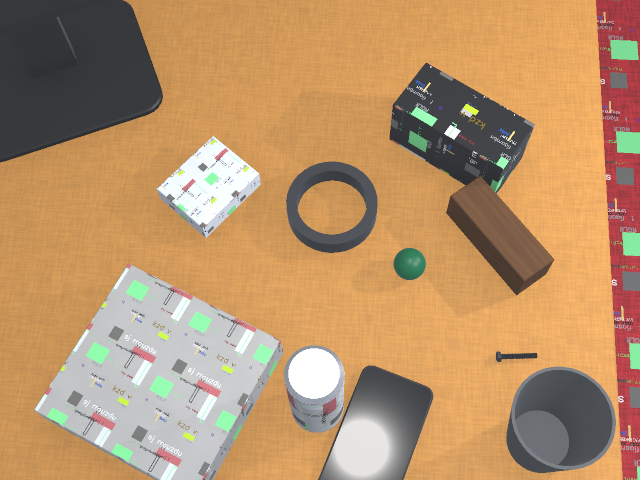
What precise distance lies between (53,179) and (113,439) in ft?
1.056

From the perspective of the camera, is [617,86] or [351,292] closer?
[351,292]

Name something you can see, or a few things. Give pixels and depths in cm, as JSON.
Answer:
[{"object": "box", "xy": [161, 379], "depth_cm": 88.4}]

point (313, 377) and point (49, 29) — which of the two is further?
point (49, 29)

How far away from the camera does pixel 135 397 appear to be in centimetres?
87.7

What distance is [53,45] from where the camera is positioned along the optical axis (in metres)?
1.027

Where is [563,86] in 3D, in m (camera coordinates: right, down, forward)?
(0.283, -0.179, 1.059)

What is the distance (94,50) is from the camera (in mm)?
1080

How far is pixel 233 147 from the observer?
3.399ft

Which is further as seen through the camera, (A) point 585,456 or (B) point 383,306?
(B) point 383,306

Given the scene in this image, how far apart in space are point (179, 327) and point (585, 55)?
57.2 cm

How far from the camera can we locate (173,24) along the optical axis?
3.622ft

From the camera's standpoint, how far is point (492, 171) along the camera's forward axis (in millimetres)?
950

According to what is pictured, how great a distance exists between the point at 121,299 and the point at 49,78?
0.313 metres

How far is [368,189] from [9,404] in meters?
0.434

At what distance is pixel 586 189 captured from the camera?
100.6cm

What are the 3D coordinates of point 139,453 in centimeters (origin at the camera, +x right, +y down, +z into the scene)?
(-17.0, 20.1, 85.6)

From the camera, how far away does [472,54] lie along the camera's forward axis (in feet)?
3.539
